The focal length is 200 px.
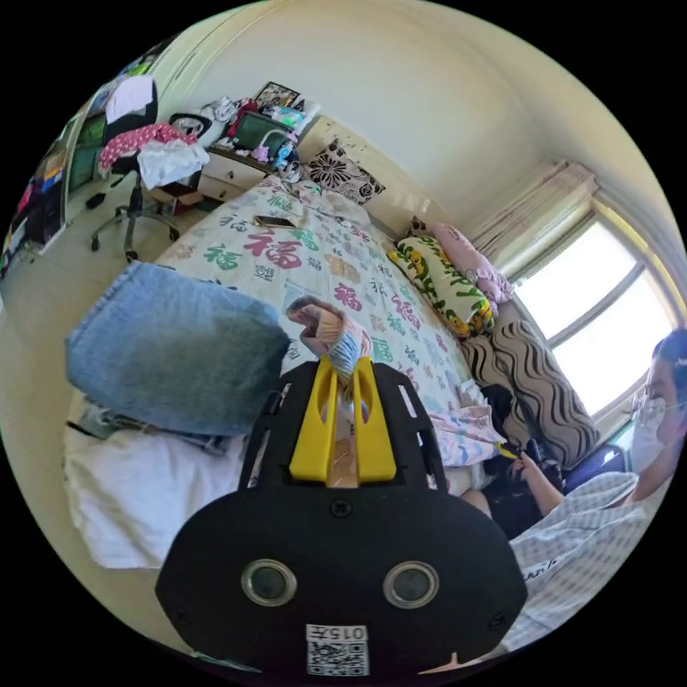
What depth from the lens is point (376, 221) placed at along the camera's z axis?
1.536 m

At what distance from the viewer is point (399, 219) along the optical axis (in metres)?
1.560

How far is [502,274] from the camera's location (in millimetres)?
1315

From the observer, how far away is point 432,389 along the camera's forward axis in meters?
0.668

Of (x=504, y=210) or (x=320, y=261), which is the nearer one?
(x=320, y=261)

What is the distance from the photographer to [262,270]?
0.471 meters

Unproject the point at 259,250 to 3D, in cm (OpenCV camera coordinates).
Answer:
(-25.4, -29.4, 50.7)

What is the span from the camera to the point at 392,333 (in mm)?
690

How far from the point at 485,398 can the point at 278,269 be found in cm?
101.4

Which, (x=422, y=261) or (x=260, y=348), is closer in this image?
(x=260, y=348)

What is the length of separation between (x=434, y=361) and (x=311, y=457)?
83.3 centimetres

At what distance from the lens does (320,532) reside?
0.040 m

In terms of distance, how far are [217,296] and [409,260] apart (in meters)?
1.287

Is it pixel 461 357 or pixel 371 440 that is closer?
pixel 371 440

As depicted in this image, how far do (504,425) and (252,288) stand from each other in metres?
1.266

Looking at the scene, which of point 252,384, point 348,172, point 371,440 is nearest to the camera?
point 371,440

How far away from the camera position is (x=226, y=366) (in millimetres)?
199

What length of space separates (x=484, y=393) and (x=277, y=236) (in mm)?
1119

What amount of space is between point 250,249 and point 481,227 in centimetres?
203.8

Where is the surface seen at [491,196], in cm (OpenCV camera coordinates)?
(147.9, -159.9, 135.3)

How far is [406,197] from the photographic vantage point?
4.748 ft

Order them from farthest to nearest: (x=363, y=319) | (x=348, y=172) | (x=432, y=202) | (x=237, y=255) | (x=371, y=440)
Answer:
(x=432, y=202)
(x=348, y=172)
(x=363, y=319)
(x=237, y=255)
(x=371, y=440)

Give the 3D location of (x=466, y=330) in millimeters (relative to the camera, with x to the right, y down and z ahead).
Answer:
(794, -144, 1202)
